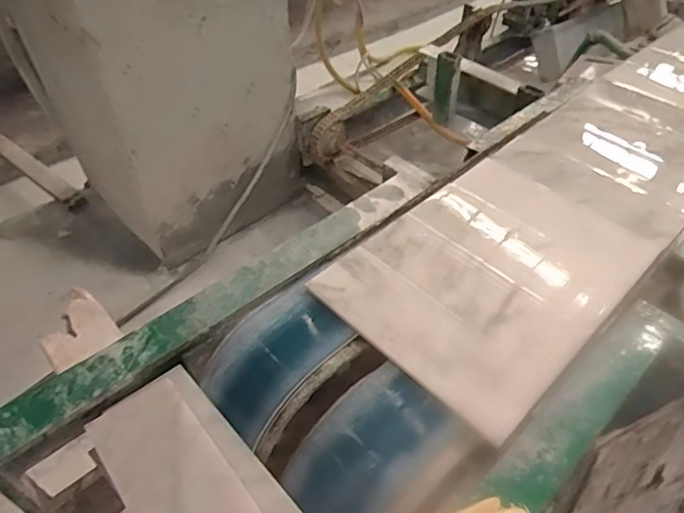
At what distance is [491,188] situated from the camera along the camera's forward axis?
802 mm

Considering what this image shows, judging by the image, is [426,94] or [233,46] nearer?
[233,46]

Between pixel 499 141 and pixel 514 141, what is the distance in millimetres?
28

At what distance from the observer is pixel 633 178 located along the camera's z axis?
0.808 m

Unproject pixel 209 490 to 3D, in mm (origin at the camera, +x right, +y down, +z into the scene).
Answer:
(-135, 240, 553)

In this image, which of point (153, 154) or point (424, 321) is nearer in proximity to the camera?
point (424, 321)

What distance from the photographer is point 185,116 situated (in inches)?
56.63

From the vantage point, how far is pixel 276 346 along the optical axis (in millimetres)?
638

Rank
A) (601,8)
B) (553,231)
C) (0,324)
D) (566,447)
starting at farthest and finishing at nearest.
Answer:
(0,324) > (601,8) > (553,231) > (566,447)

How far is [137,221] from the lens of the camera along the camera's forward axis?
5.659ft

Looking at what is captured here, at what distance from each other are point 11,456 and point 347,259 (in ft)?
1.395

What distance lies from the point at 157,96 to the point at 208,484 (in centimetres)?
109.3

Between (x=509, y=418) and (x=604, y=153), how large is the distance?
0.517 metres

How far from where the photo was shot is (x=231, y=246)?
1.771 metres

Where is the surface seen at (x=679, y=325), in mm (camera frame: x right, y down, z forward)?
(432, 89, 645)

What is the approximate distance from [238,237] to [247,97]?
1.546 feet

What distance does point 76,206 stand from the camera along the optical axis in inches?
73.51

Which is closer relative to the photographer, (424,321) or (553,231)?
(424,321)

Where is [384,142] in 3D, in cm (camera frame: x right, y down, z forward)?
(17.0, -45.4, 208.7)

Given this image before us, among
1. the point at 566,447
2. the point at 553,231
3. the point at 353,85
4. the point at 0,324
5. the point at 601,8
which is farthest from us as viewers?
the point at 353,85

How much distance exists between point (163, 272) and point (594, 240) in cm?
134.5

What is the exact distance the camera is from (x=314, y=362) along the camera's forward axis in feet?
2.038

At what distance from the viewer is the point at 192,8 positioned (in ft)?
4.086
